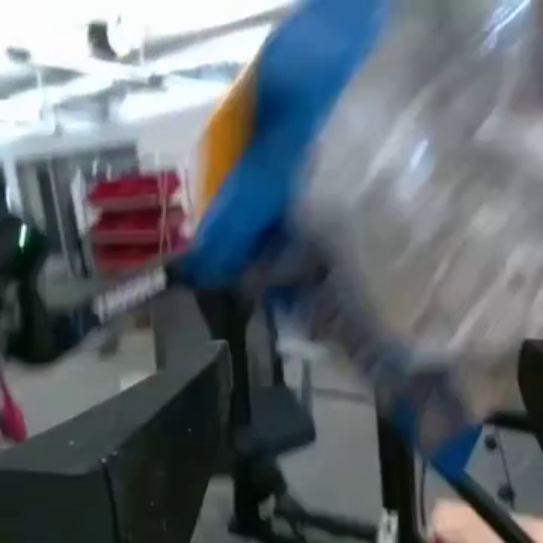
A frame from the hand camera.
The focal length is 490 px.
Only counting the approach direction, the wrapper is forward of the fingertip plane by 24 mm.
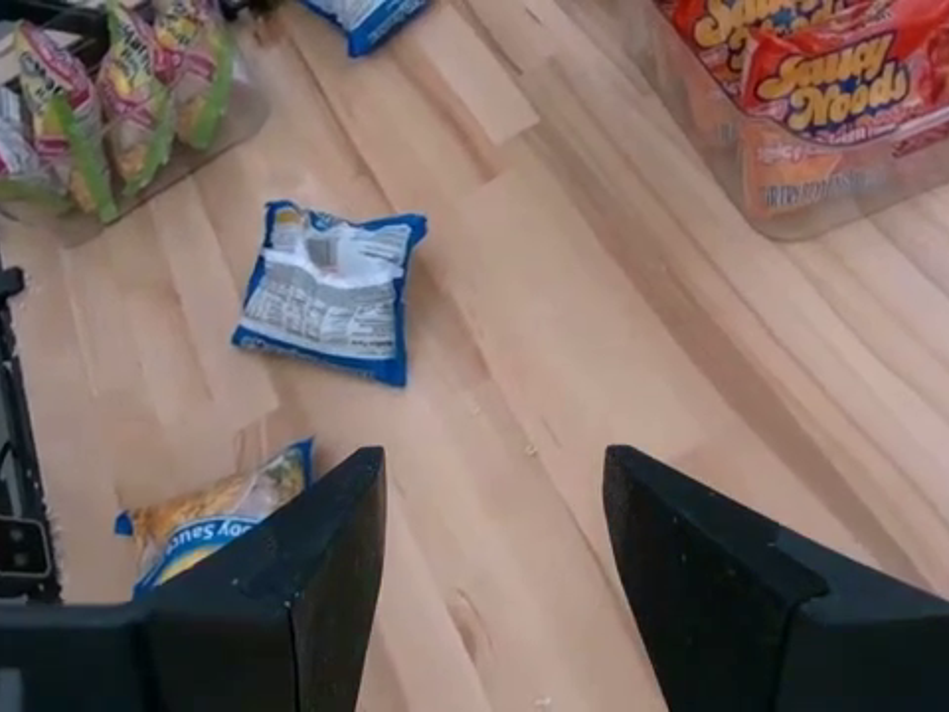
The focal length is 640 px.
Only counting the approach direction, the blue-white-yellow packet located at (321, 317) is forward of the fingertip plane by 322 mm.
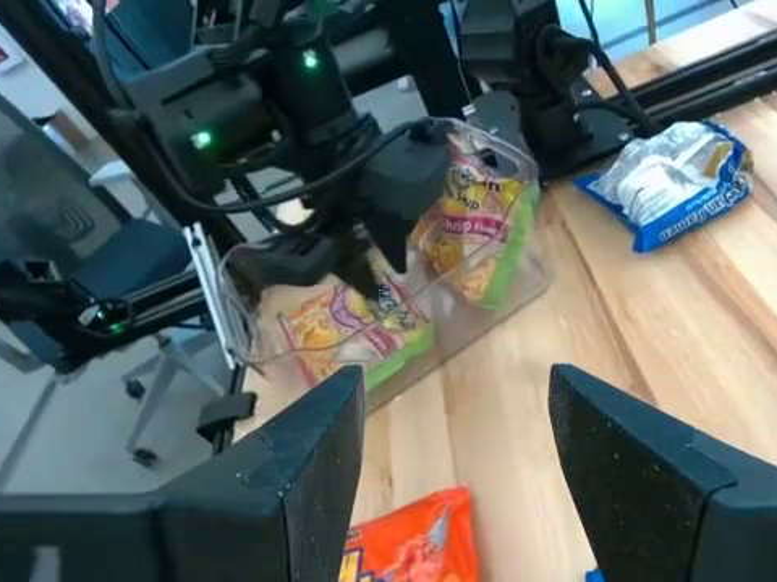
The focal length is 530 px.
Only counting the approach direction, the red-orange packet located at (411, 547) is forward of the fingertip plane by 134 mm.
